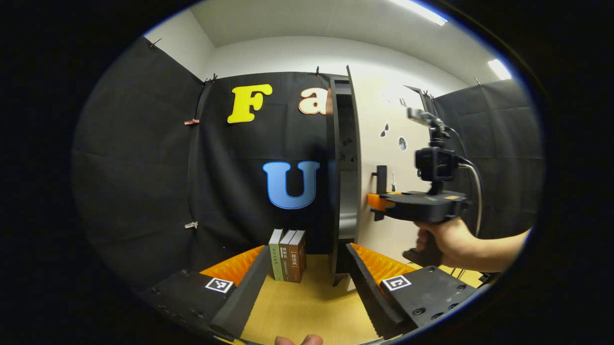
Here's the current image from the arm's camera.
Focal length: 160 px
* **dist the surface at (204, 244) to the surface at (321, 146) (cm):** 101.0
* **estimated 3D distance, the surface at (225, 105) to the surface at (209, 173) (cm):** 50.1
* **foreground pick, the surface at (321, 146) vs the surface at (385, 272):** surface at (385, 272)
